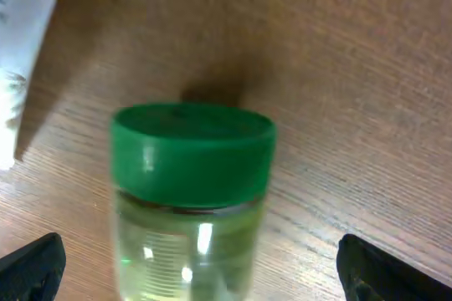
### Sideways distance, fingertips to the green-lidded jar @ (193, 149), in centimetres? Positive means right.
-0.1

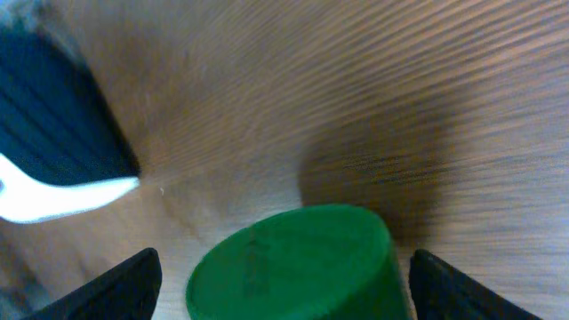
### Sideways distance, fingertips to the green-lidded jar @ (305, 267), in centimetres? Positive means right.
+0.7

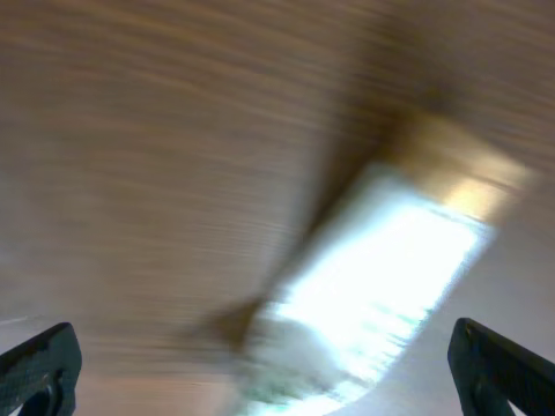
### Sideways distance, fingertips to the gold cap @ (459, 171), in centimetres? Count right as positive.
+7.4

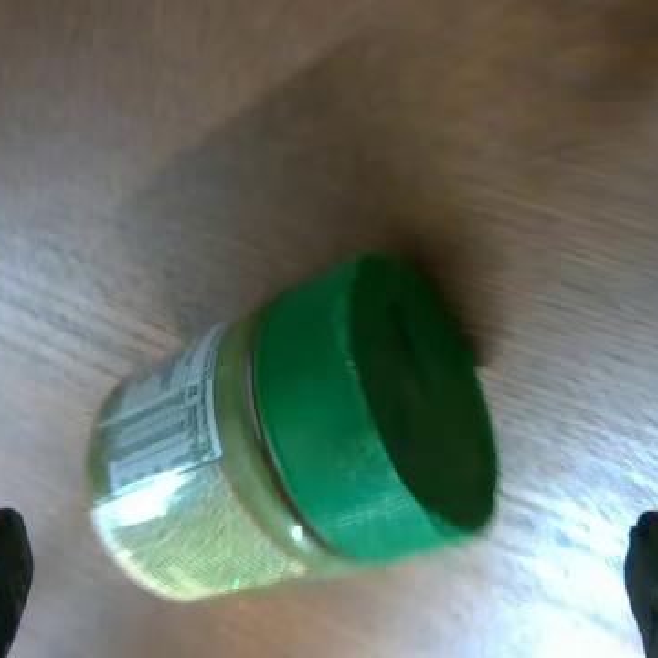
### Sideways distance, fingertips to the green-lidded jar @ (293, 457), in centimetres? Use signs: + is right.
-0.6

